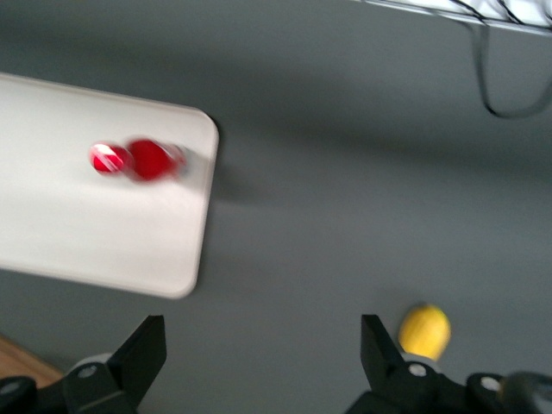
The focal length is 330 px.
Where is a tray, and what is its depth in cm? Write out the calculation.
Pixel: (78, 224)
Edges: (80, 281), (113, 95)
Span in pixels = √((113 - 80)² + (281 - 95)²) = 189 px
True span ≈ 27.2 cm
Distance = focal length × true span / span in pixels = 330 × 27.2 / 189 = 47.5 cm
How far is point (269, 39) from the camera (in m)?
0.452
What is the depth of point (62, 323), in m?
0.488
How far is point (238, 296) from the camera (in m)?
0.492
